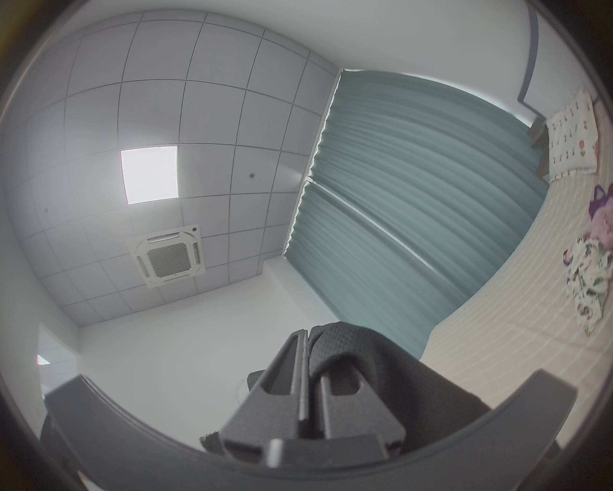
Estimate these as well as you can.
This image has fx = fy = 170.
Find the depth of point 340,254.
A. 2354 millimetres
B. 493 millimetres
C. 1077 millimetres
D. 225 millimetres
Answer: A
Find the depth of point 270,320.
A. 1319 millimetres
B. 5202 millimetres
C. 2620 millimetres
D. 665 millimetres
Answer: C
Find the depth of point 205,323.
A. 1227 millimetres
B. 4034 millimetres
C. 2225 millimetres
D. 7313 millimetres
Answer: C
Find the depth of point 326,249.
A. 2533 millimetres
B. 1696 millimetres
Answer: A
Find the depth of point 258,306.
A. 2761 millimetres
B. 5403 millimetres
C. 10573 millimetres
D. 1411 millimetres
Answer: A
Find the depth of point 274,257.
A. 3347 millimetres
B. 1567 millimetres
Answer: A
